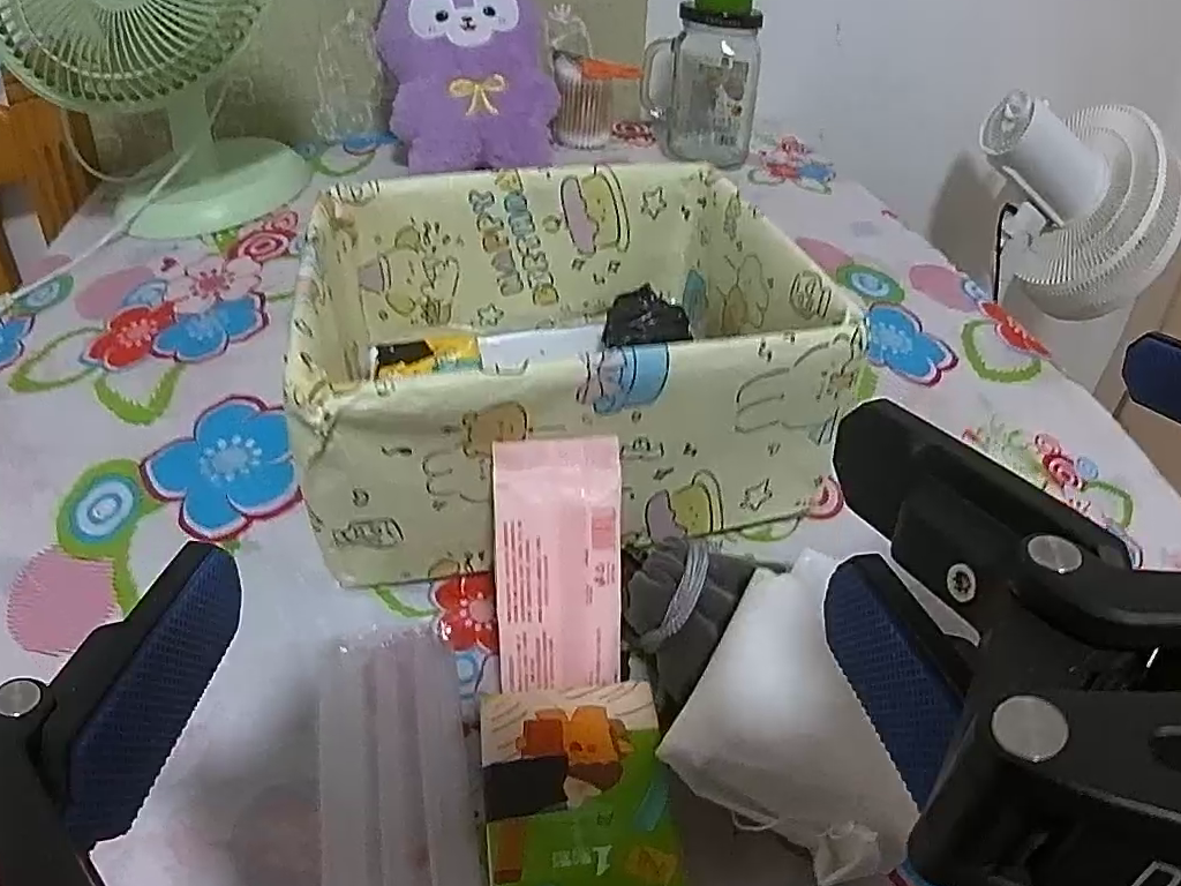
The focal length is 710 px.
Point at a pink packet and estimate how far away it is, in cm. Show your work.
Location: (557, 565)
Edges: (494, 567), (621, 564)
Span in the image = √((621 - 494)² + (567 - 564)²) = 127 px
Actual span ≈ 3.9 cm
Distance = focal length · actual span / span in the image = 710 · 3.9 / 127 = 21.8 cm
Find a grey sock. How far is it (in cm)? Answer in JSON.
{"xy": [682, 606], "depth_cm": 20.8}
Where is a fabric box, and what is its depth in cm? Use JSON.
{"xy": [411, 486], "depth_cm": 21.6}
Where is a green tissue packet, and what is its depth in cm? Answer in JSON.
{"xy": [585, 809], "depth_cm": 16.1}
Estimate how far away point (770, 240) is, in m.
0.280
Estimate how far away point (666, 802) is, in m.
0.163
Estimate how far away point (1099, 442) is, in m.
0.307
